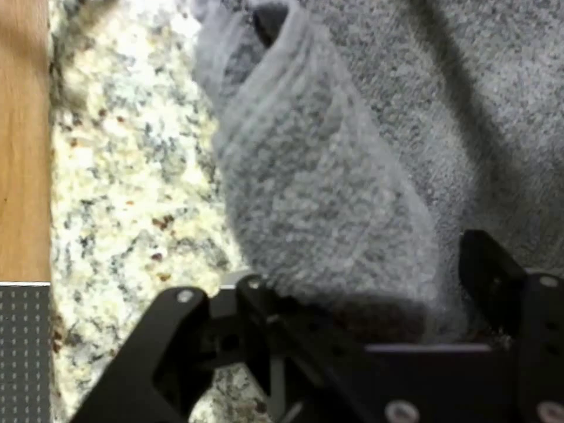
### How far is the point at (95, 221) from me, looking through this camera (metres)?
about 0.163 metres

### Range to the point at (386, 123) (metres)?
about 0.157 metres

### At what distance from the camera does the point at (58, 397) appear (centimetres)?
about 17.1 centimetres

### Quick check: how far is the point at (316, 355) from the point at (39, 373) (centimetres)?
about 13.4 centimetres

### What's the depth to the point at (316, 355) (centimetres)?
about 8.5 centimetres

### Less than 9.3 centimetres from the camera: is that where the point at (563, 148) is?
no

